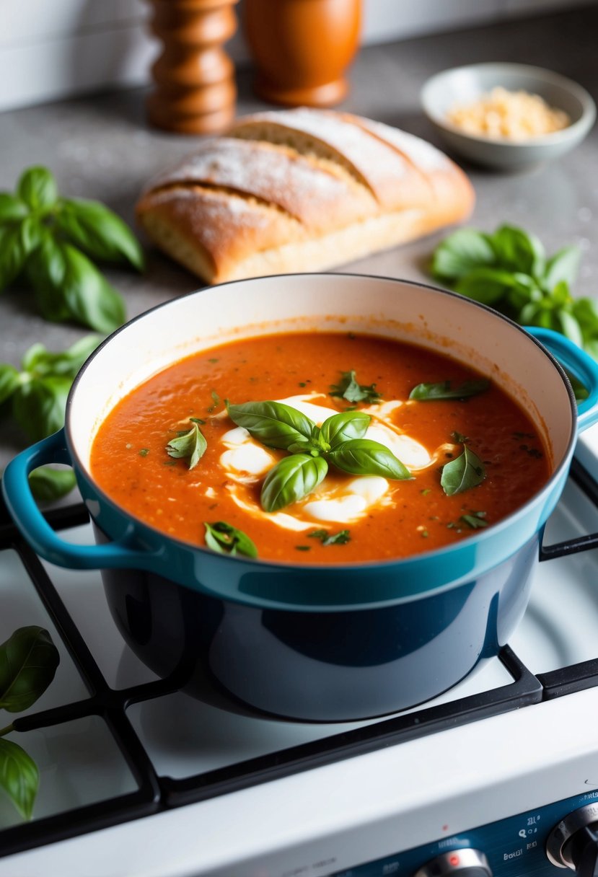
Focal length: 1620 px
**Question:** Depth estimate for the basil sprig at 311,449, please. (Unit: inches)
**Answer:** 28.5 inches

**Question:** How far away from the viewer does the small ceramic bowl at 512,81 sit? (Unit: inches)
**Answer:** 47.2 inches

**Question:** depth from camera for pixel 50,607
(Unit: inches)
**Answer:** 29.8 inches

